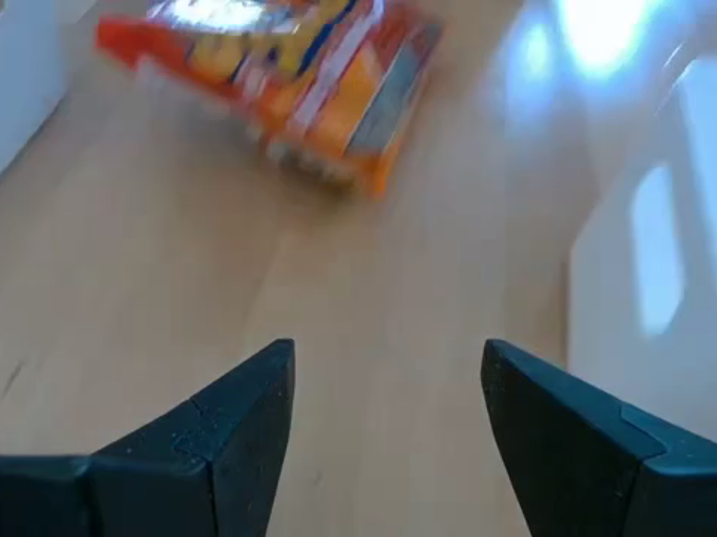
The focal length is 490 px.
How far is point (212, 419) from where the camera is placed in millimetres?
67

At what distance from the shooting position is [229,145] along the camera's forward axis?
0.734 ft

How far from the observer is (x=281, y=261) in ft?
0.633

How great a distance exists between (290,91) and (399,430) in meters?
0.133

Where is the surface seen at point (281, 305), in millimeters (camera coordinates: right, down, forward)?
(-29, 14, 182)

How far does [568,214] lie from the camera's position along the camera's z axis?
0.771 ft

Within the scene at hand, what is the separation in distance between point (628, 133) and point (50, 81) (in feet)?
0.972

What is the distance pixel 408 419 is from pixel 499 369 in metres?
0.077

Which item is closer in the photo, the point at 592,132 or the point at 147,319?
the point at 147,319

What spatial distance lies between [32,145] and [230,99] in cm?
9.4

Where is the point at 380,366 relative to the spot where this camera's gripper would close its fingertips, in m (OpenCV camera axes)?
(0.001, 0.015, 0.066)

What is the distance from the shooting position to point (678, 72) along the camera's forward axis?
326mm

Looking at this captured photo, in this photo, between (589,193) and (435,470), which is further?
(589,193)

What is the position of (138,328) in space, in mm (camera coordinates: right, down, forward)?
(-78, 21, 167)

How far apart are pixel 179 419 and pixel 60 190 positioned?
0.169m

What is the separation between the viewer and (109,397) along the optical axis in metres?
0.153

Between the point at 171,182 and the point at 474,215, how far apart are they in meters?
0.136

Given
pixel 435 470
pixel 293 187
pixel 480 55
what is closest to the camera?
pixel 435 470

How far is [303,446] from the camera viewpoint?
0.508 ft

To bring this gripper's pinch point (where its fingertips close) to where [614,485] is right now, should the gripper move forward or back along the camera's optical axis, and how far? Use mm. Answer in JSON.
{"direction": "back", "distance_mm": 47}

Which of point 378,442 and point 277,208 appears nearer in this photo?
point 378,442

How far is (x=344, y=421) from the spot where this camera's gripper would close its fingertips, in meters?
0.062

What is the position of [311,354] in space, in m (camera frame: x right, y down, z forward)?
(-0.017, 0.031, 0.173)

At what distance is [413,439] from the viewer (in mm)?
162

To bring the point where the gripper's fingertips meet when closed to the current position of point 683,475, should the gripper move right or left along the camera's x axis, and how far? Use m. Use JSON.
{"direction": "right", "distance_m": 0.029}

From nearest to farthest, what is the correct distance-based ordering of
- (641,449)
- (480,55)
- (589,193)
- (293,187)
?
1. (641,449)
2. (293,187)
3. (589,193)
4. (480,55)

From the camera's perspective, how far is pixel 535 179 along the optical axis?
0.804ft
